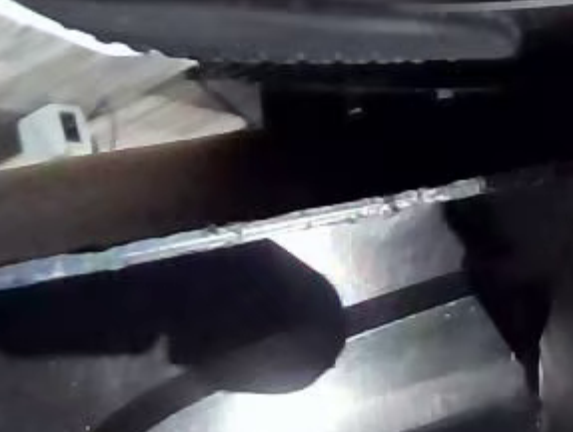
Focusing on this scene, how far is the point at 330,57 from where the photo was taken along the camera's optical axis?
5.9 centimetres

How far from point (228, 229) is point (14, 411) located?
0.08 m

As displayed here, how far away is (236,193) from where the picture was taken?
0.08 metres

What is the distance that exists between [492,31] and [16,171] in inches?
3.00

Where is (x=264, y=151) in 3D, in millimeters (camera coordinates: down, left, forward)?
(-9, 3, 88)

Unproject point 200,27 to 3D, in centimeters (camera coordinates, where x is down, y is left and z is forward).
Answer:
(-1.7, 0.7, 5.8)

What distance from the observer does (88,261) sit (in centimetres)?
8.2

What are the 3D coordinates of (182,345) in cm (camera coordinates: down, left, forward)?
(2.5, 1.9, 12.5)

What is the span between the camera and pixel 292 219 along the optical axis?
0.08 meters

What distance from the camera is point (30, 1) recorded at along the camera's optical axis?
0.06 meters

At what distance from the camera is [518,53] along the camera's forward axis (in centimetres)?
6.1

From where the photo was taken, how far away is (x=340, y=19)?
0.175ft

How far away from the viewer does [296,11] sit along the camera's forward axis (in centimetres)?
5.4

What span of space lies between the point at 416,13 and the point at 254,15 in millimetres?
14

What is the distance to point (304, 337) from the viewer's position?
0.12m
